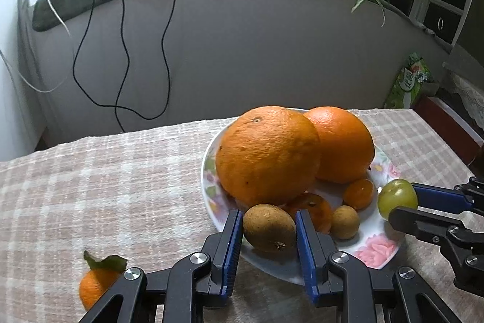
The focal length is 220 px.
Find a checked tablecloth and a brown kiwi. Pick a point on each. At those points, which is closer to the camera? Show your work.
Checked tablecloth: at (92, 192), depth ≈ 15.5 cm
Brown kiwi: at (269, 232), depth ≈ 10.9 cm
Depths: 10.9 < 15.5
Closer to the camera: brown kiwi
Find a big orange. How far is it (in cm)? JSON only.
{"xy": [268, 155], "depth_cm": 12.3}
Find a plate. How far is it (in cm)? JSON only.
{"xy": [378, 252], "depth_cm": 13.5}
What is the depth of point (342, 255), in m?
0.08
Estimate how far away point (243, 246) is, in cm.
12.4
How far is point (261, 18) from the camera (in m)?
0.43
